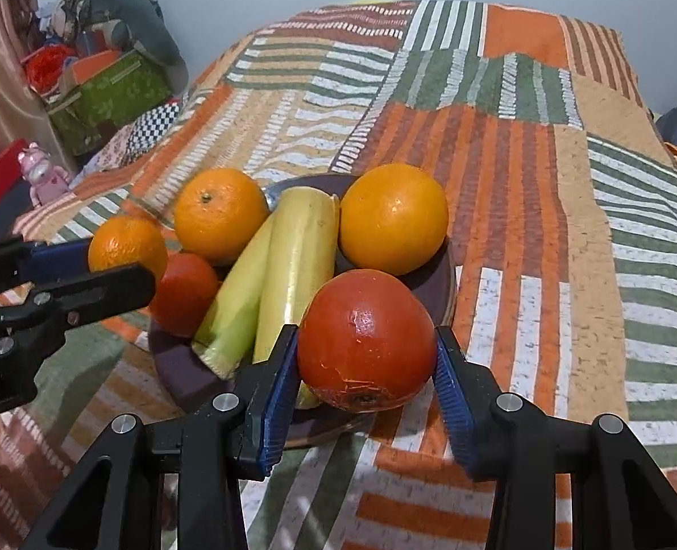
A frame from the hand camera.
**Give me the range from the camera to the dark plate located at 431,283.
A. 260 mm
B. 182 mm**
B

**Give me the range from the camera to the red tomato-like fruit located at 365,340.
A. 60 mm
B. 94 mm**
B

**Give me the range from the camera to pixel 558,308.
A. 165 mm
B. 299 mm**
A

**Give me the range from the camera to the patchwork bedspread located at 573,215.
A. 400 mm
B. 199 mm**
B

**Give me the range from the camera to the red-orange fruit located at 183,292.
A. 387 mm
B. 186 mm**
B

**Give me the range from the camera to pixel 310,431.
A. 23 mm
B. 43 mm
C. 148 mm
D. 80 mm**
C

